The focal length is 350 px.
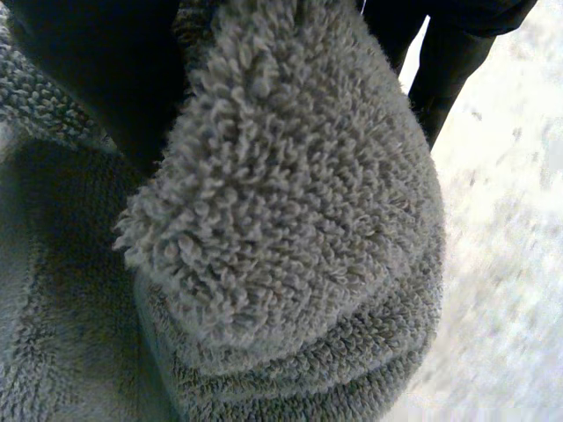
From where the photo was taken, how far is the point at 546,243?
0.501m

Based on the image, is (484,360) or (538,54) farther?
(538,54)

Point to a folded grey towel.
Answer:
[290, 221]

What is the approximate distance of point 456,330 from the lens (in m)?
0.463

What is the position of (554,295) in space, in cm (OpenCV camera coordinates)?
(38.0, 12.1, 47.2)

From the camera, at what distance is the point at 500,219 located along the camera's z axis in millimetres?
519

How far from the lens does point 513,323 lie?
462 mm

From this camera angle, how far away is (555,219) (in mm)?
513

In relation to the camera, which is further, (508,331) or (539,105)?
(539,105)

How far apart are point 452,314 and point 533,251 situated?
157 millimetres

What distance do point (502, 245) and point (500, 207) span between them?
63 millimetres

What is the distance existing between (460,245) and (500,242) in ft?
0.190

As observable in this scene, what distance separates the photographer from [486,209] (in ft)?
1.728

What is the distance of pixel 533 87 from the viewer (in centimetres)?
60.7

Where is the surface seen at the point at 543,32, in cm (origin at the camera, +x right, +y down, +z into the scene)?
(50.3, -33.4, 65.4)

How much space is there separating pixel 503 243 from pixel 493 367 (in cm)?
17.3

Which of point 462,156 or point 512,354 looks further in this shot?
point 462,156

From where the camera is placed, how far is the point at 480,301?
0.476 meters
